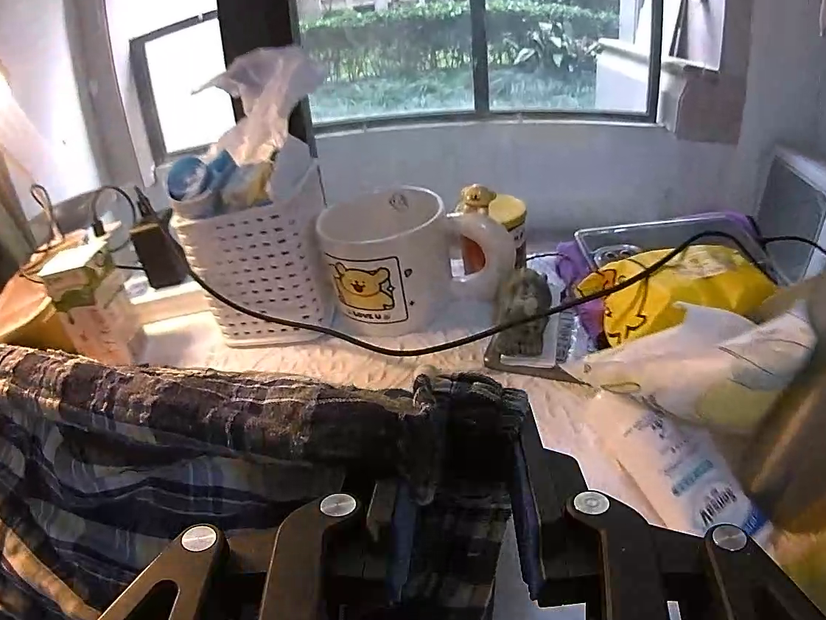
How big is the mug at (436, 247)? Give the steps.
Real size: about 12.9 cm
Endpoints: (332, 281), (503, 226)
Size in pixels = sqrt((503 - 332)^2 + (281 - 226)^2) = 180 px
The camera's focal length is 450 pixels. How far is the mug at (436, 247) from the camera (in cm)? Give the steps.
Distance = focal length * real size / size in pixels = 450 * 12.9 / 180 = 32.2 cm
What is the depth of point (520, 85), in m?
1.783
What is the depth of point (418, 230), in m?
0.304
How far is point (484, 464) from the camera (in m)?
0.103
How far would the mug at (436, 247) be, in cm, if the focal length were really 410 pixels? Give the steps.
Distance = focal length * real size / size in pixels = 410 * 12.9 / 180 = 29.4 cm
